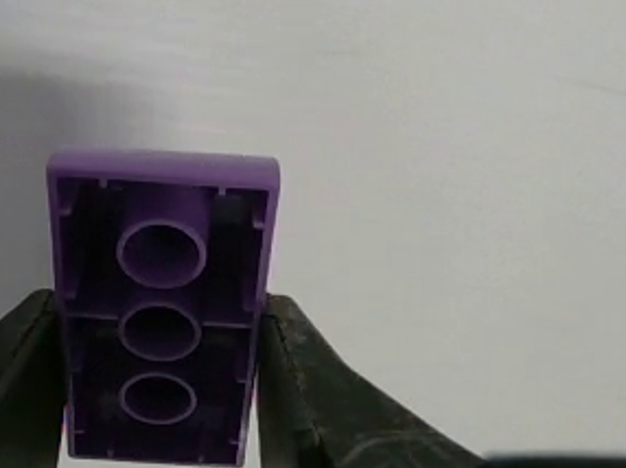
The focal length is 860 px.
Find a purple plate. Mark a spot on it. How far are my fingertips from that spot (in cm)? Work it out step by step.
Where the fingertips would meet: pixel (162, 310), depth ≈ 14.9 cm
Purple plate: pixel (163, 305), depth ≈ 12.9 cm
Ahead = object depth − fingertip depth = 12.9 − 14.9 = -2.0 cm
Right of the fingertips ≈ 0.1 cm
Down from the fingertips ≈ -0.3 cm
Distance = √(ahead² + right² + down²) = √((-2.0)² + 0.1² + (-0.3)²) = 2.0 cm
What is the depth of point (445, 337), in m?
0.240
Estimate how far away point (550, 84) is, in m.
0.206
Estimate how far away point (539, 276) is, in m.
0.239
